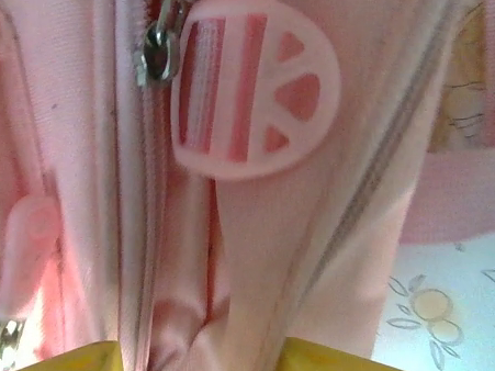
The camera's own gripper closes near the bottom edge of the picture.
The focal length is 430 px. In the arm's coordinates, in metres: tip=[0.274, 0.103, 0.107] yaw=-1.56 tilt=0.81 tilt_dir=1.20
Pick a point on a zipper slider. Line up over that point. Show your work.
Zipper slider: pixel (158, 44)
Going straight down, the gripper lands at: (369, 259)
Offset right in the picture ~ -0.023 m
Offset up in the picture ~ 0.070 m
Picture right, in the arm's axes = (cos(yaw), sin(yaw)) = (cos(-1.56), sin(-1.56)) = (0.011, -1.000)
Picture up, in the arm's axes = (-sin(yaw), cos(yaw)) = (1.000, 0.011)
Move = offset right * picture right + offset up * picture up = -0.023 * (0.011, -1.000) + 0.070 * (1.000, 0.011) = (0.070, 0.024) m
New position = tip + move = (0.274, 0.103) + (0.070, 0.024) = (0.344, 0.127) m
Length of the move = sqrt(0.070**2 + 0.024**2) = 0.074 m
Already lined up (within 0.02 m)? 0.074 >= 0.02, so no
